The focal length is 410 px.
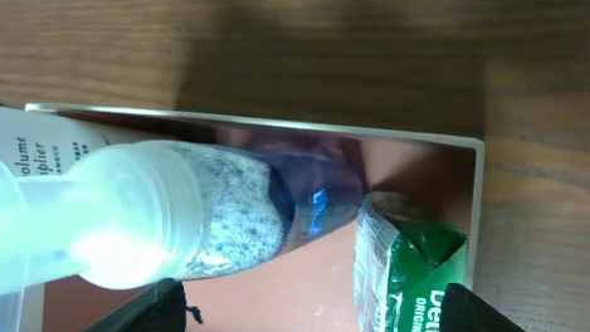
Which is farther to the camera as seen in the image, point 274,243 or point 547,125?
point 547,125

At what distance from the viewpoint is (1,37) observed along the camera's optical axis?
342 mm

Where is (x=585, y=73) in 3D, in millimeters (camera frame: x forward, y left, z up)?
(171, -126, 40)

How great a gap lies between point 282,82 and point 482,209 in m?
0.125

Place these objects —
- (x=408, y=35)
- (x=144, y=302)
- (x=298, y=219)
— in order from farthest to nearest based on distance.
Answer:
(x=408, y=35) → (x=298, y=219) → (x=144, y=302)

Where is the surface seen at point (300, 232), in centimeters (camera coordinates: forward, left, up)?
(14.5, -0.2, -2.3)

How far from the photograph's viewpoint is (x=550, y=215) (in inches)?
6.99

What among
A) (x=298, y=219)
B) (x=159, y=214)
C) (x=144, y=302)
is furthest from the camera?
(x=298, y=219)

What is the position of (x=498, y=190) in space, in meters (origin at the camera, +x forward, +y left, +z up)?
(0.187, -0.095, -0.011)

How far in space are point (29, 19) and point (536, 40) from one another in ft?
1.168

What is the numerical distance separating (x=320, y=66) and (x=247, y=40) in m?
0.050

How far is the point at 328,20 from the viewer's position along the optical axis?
22.1 centimetres

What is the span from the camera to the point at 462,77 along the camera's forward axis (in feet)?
0.632

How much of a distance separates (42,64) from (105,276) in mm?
279

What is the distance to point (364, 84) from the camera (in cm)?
21.3

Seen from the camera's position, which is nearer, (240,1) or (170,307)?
(170,307)

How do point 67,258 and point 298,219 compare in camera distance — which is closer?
point 67,258

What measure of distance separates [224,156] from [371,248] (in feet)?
0.203

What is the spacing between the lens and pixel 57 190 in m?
0.097

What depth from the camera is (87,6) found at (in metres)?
0.299

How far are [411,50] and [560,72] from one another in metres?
0.067

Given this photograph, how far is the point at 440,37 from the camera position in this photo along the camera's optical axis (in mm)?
196

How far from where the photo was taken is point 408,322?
0.117 m
